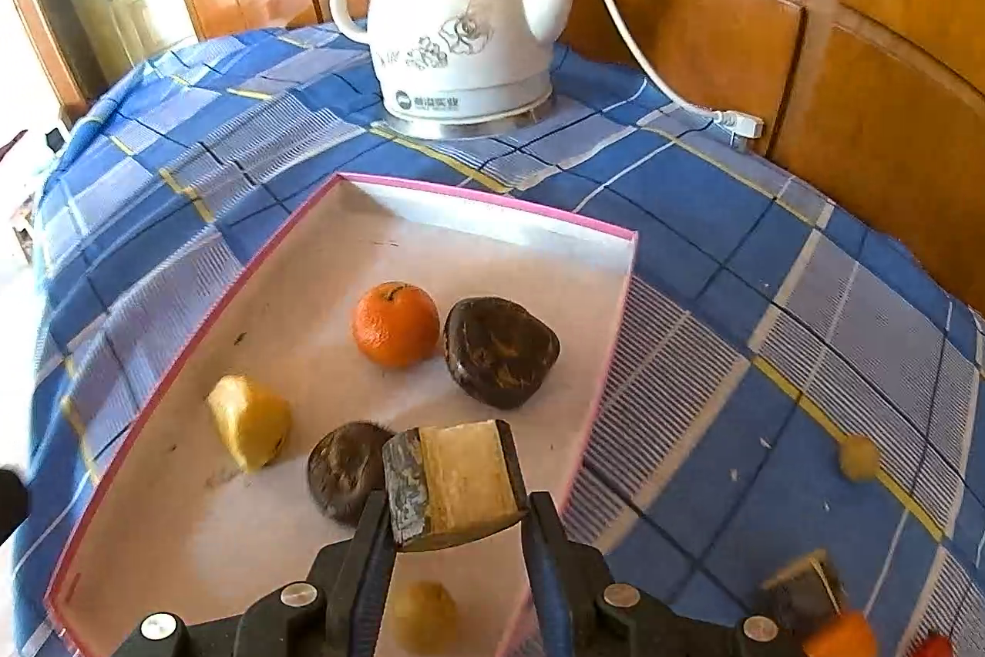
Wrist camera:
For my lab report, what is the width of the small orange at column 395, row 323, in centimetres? 4.0 cm.
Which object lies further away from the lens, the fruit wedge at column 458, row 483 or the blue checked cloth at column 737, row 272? The blue checked cloth.
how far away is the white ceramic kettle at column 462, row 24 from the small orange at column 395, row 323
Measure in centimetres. 23.5 cm.
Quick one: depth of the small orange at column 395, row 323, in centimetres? 20.2 cm.
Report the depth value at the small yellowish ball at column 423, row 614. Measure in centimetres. 14.6 cm.
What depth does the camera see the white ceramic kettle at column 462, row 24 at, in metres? 0.265 m.
